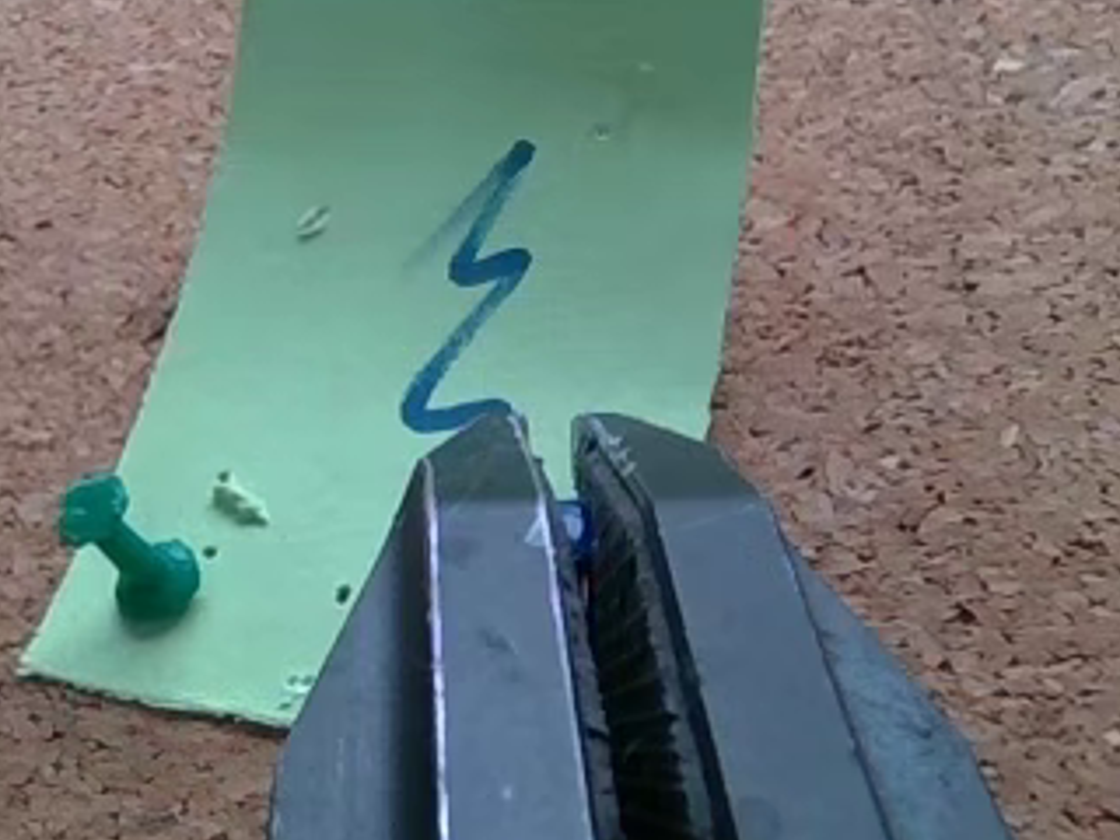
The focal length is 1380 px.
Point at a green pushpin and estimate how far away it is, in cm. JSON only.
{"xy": [159, 575], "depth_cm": 11.1}
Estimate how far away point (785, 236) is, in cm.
12.7
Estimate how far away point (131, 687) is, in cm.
10.9
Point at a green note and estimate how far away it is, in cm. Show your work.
Pixel: (484, 159)
Edges: (204, 231), (709, 388)
Apparent size = √((709 − 204)² + (388 − 231)²) = 529 px
True size ≈ 5.1 cm
Depth = focal length × true size / apparent size = 1380 × 5.1 / 529 = 13.3 cm
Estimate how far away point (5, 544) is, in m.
0.121
